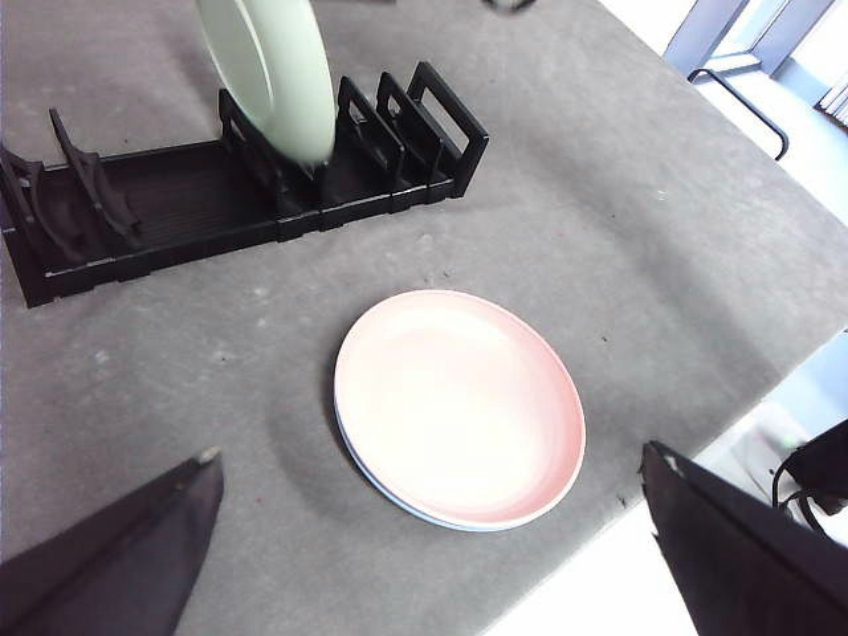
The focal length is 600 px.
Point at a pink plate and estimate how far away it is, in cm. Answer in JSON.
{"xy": [457, 404], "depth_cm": 48.6}
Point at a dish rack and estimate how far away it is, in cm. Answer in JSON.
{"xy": [89, 221], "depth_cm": 46.3}
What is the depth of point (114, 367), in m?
0.42
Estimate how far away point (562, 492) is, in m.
0.44
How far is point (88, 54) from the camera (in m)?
0.59
